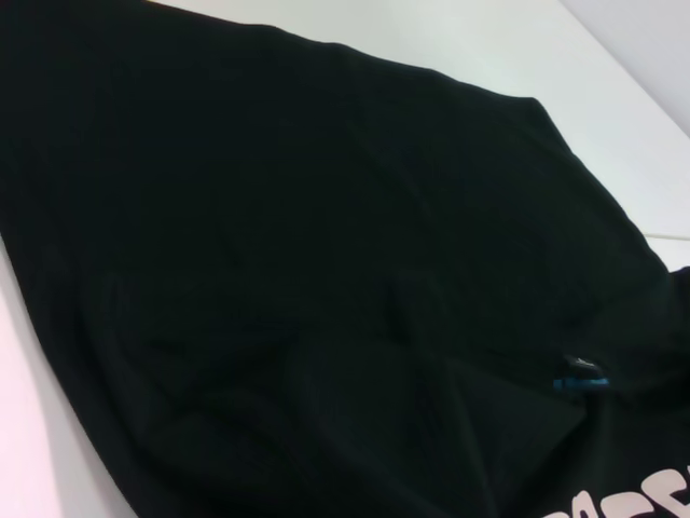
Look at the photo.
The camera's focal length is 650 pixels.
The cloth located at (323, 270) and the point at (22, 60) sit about 18.8 centimetres from each other.
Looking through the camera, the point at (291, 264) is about 33.6 centimetres away.
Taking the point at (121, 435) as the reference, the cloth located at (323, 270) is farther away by 11.0 centimetres.
